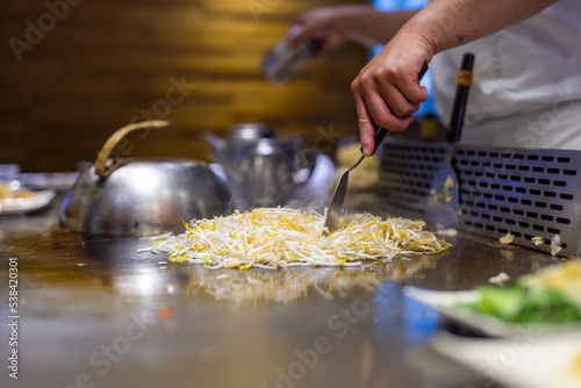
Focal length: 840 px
When you look at this picture and think about how far things are from the camera, which would you say is nearer, pixel (434, 18) or the metal spatula at pixel (445, 169)?
pixel (434, 18)
When you look at this picture and think about how far things are from the camera, which would you say is nearer, pixel (416, 198) or the pile of bean sprouts?
pile of bean sprouts
When you look at this picture and think about how far things are from the camera, which would you say is nearer, pixel (389, 187) or pixel (573, 13)?
pixel (573, 13)
Less than 0.5 m between the lens and the black spatula handle at pixel (381, 129)? Write 1 for yes and 0 for no.
0
Length of the straight line joining pixel (434, 18) and the metal spatula at pixel (445, 169), in meters? Leave out the unit.
0.251
How far is it from pixel (573, 13) over to the black spatula handle at pixel (381, 129), in meters? Leave out the unit.
0.324
